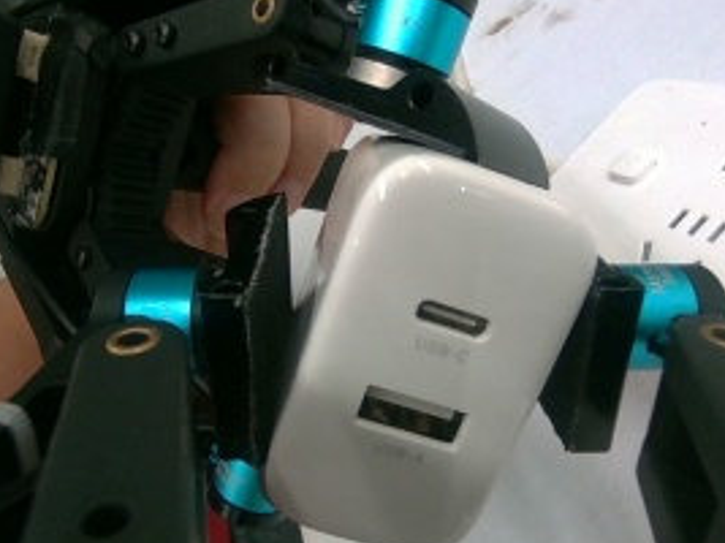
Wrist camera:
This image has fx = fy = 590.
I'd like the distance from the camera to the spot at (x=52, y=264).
136 mm
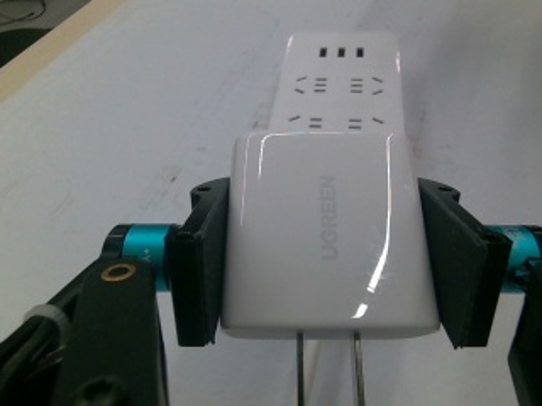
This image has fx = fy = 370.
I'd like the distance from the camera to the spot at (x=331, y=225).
91 mm
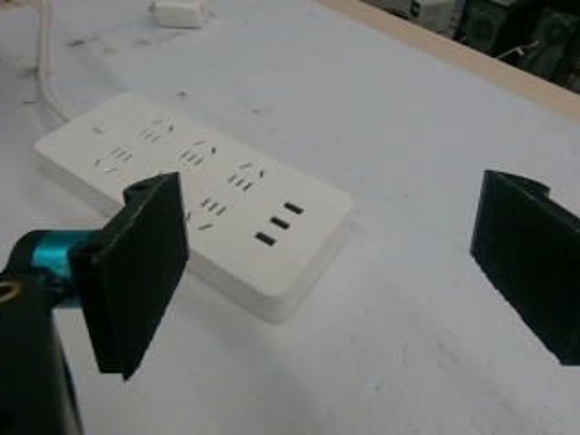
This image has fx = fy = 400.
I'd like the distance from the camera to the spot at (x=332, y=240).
231 mm
